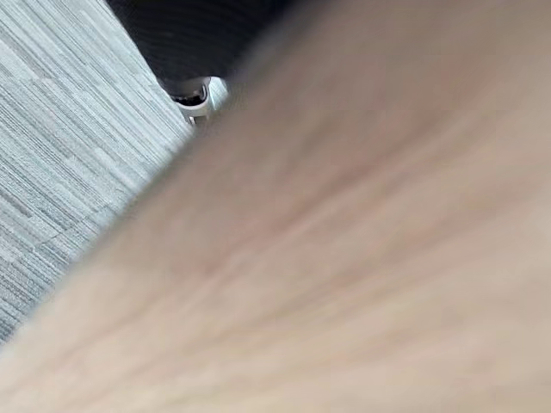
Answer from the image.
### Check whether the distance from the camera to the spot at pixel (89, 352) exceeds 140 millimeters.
No.

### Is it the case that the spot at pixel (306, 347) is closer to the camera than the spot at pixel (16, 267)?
Yes.

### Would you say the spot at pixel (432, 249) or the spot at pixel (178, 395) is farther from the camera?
spot at pixel (178, 395)

